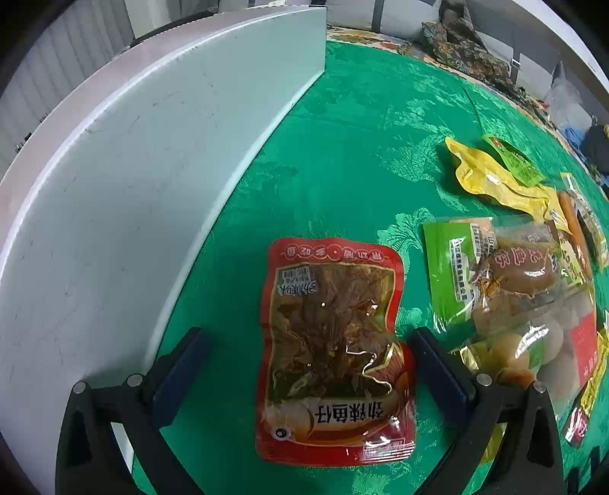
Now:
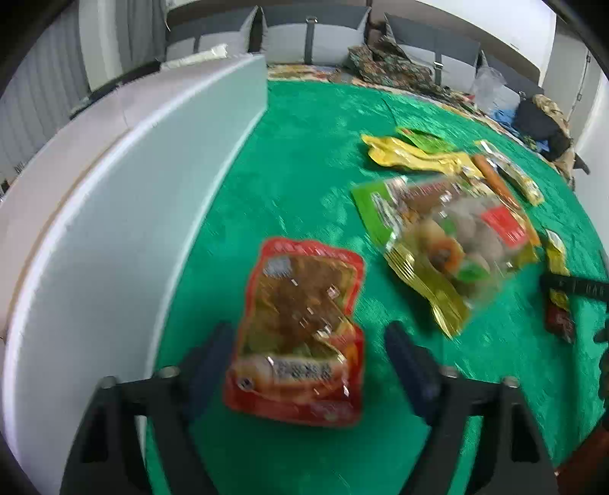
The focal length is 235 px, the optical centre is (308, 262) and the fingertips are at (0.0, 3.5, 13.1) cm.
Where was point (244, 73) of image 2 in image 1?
[295, 22]
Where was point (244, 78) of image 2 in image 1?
[296, 28]
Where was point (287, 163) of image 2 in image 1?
[342, 155]
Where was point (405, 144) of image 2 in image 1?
[497, 164]
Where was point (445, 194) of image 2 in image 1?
[539, 268]
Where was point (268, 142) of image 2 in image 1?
[319, 118]
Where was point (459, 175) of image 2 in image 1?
[548, 225]
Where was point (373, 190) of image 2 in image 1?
[453, 237]
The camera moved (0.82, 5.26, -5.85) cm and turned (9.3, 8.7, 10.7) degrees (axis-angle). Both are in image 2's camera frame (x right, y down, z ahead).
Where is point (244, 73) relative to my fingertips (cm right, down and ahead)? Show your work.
Same point in image 1: (295, 22)
Lens distortion: too large to triangulate
Depth by eye: about 19.2 cm
Right of the camera: about -7.2 cm
Down from the camera: about -21.0 cm
From the fingertips = (right, down, depth) - fingertips = (-7.2, -21.0, 19.2) - (0.0, 3.5, 13.1) = (-7.2, -24.5, 6.1) cm
If I closed now, would that point be between the fingertips? no
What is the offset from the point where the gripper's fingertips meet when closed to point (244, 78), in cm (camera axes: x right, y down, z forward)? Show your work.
Same point in image 1: (296, 28)
Lens distortion: too large to triangulate
Depth by eye: about 19.8 cm
Right of the camera: about -7.2 cm
Down from the camera: about -20.7 cm
From the fingertips = (right, down, depth) - fingertips = (-7.2, -20.7, 19.8) - (0.0, 3.5, 13.1) = (-7.2, -24.2, 6.7) cm
If I closed now, would that point be between the fingertips? no
